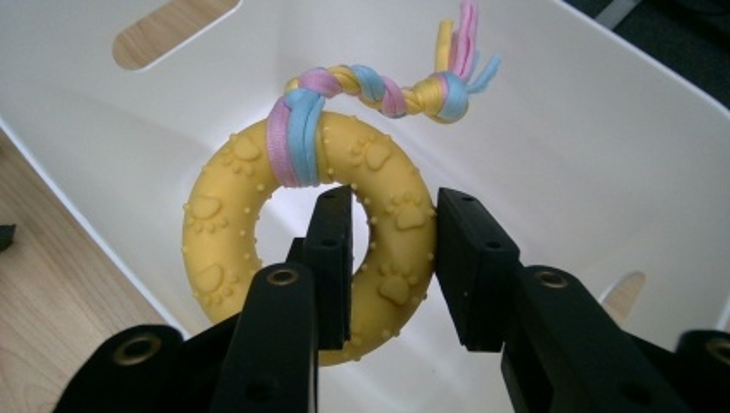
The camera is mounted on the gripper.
distance from camera to pixel (260,26)? (Unit: centimetres) Format: JSON
=> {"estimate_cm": 24}
How far is pixel (155,102) away from pixel (477,334)? (Unit: centimetres) Format: JSON
=> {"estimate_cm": 23}
Is pixel (477,334) nearer the camera than pixel (667,136) is? Format: JSON
=> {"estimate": true}
At what distance from the camera does pixel (143,38) appear? (Unit: centimetres) Format: JSON
=> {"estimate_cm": 32}
How much further from the lens than pixel (30,114) is pixel (155,102)? (Unit: centimetres) Format: JSON
=> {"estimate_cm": 6}
